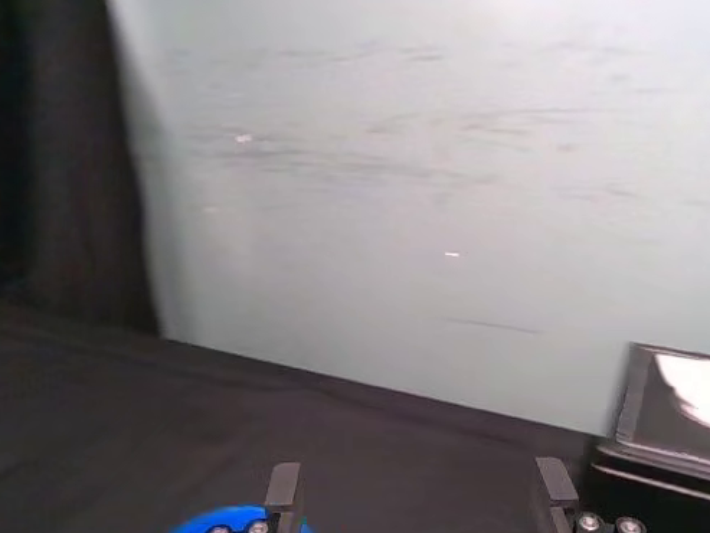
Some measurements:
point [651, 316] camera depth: 61.2 centimeters
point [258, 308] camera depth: 92.1 centimeters
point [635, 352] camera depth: 34.7 centimeters
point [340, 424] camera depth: 45.5 centimeters
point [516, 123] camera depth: 62.7 centimeters
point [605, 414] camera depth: 67.3 centimeters
